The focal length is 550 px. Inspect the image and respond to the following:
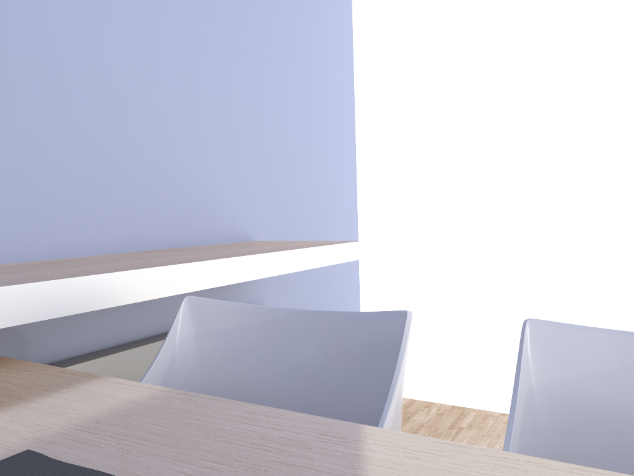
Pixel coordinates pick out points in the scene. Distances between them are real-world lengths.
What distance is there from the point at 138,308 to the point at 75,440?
111 cm

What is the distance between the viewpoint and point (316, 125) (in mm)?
2493

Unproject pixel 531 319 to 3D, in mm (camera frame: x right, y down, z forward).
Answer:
(273, 104, 699)

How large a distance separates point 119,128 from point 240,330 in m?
0.86

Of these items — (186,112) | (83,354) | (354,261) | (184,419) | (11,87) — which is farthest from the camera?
(354,261)

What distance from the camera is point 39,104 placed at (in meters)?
1.35

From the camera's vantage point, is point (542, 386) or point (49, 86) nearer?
point (542, 386)

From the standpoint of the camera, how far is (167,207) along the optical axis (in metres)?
1.71

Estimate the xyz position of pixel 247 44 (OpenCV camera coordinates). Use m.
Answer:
(-0.26, -0.72, 2.06)

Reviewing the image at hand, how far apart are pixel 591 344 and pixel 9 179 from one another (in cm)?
125

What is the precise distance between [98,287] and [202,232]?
0.90m

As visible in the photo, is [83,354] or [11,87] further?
[83,354]

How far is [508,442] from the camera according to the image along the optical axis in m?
0.62

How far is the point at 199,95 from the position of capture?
1837mm

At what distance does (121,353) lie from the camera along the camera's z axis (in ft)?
4.79

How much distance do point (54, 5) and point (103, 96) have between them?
245 mm

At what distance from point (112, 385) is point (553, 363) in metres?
0.56

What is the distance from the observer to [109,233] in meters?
1.53

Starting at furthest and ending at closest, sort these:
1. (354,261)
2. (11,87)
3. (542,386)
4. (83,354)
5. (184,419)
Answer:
(354,261)
(83,354)
(11,87)
(542,386)
(184,419)

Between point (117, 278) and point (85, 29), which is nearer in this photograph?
point (117, 278)

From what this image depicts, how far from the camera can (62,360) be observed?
1.40 metres

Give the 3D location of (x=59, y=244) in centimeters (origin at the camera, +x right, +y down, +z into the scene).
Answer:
(-66, 2, 139)

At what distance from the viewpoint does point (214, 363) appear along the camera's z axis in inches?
38.4
